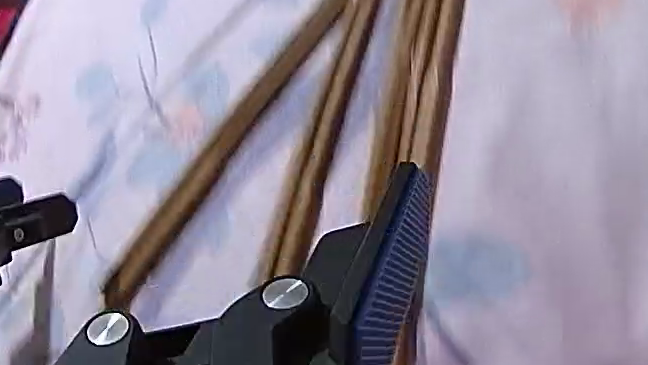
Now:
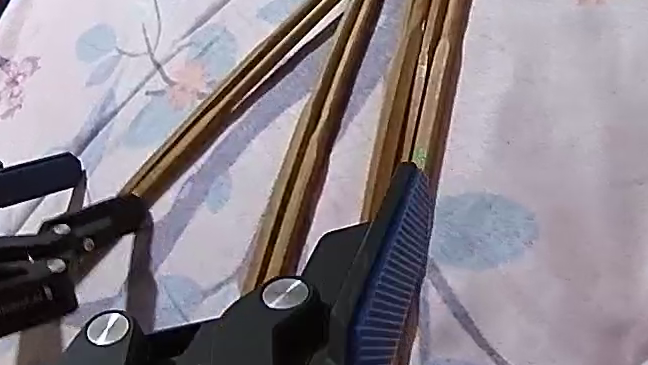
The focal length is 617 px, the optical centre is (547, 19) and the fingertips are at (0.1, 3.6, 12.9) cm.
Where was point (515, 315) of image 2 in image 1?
[513, 354]
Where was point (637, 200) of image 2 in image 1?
[634, 235]
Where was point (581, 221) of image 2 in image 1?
[577, 258]
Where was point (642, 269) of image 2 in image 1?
[640, 305]
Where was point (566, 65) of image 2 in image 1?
[558, 94]
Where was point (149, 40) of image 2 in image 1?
[145, 78]
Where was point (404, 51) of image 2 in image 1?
[393, 84]
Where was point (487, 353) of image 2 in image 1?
out of view
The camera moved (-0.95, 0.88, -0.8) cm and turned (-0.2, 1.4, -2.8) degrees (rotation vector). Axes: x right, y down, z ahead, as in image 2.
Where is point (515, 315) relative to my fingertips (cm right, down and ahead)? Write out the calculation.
Same point in image 1: (513, 354)
Lens distortion: too large to triangulate
Estimated depth ≈ 17.3 cm
Right of the camera ≈ -1.0 cm
Down from the camera ≈ 9.0 cm
From the fingertips = (right, down, depth) - fingertips = (-1.0, 9.0, 17.3) - (0.1, 3.6, 12.9) = (-1.1, 5.4, 4.4) cm
Would the fingertips close on that exact spot? no
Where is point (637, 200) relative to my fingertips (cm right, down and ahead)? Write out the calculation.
Same point in image 1: (634, 235)
Lens distortion: too large to triangulate
Estimated depth ≈ 18.7 cm
Right of the camera ≈ 2.8 cm
Down from the camera ≈ 5.7 cm
From the fingertips = (right, down, depth) - fingertips = (2.8, 5.7, 18.7) - (0.1, 3.6, 12.9) = (2.7, 2.1, 5.8) cm
Would the fingertips close on that exact spot? no
